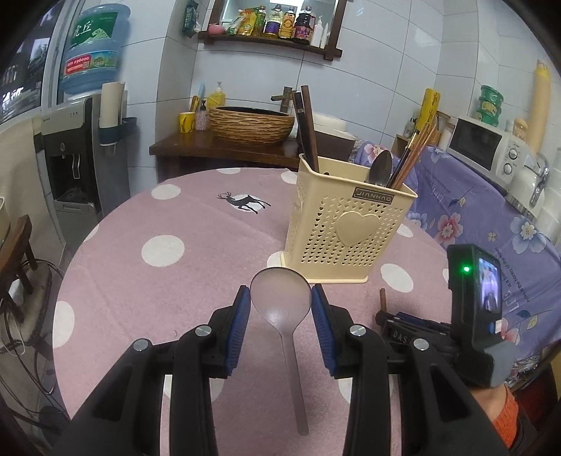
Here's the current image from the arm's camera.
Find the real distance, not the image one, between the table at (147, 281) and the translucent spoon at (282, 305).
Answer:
approx. 21.4 cm
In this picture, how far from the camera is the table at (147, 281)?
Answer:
approx. 23.5 cm
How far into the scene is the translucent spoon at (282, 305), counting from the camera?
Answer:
approx. 11.0 cm
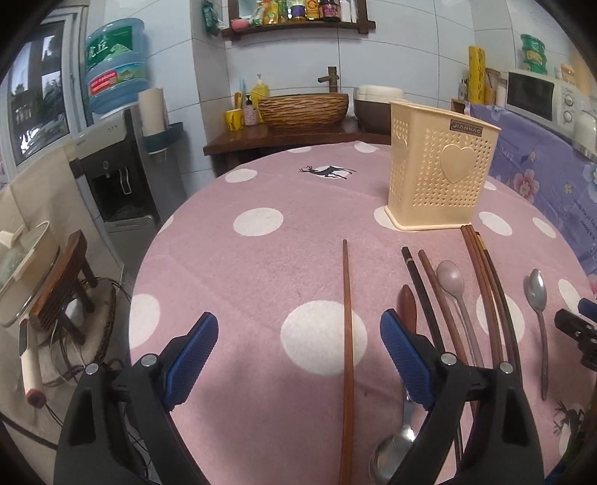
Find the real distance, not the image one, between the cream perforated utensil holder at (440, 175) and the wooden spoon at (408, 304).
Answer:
approx. 15.7 cm
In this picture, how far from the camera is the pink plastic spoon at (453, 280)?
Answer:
approx. 18.5 cm
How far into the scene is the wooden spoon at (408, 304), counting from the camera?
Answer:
approx. 17.4 cm
